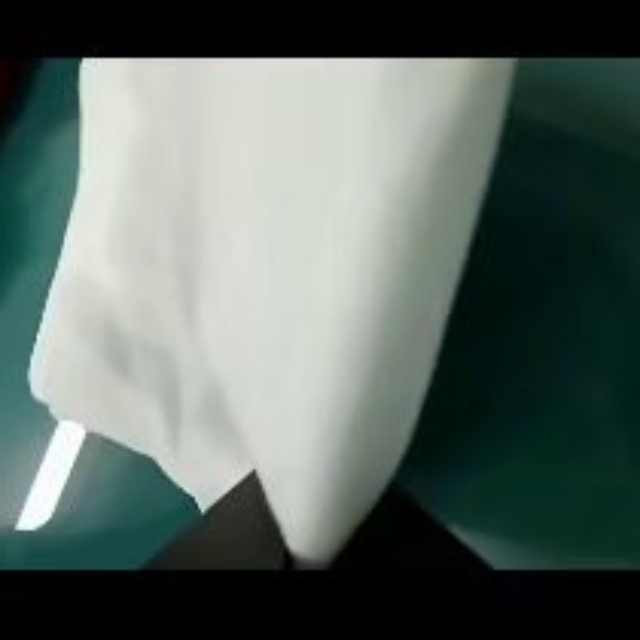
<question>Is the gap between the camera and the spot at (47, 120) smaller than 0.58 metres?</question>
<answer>yes</answer>
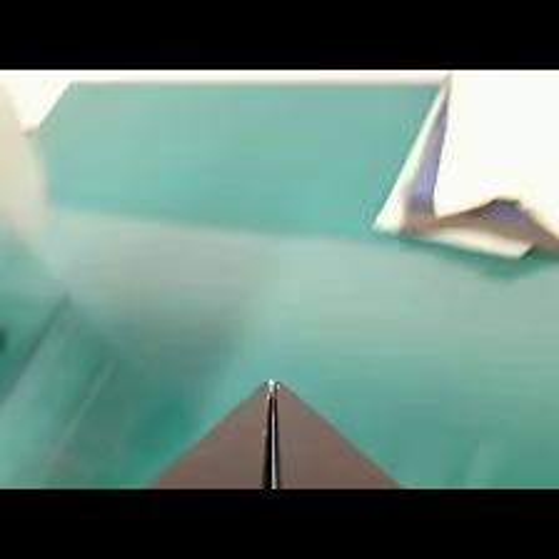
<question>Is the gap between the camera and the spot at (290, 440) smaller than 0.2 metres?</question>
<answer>yes</answer>
